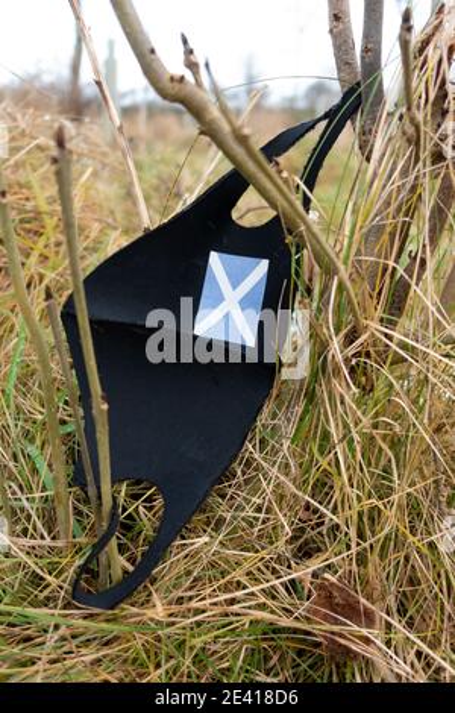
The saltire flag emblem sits 69.5 centimeters from the camera.
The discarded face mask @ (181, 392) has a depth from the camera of 69.2 centimeters.
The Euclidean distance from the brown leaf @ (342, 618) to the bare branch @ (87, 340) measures 19.8 centimeters.
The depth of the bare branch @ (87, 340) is 57.1 centimeters.
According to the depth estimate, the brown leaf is 62.0 centimeters from the camera.
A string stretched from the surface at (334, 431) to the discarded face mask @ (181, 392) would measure 9.5 centimeters.
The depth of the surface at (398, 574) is 64.8 centimeters.
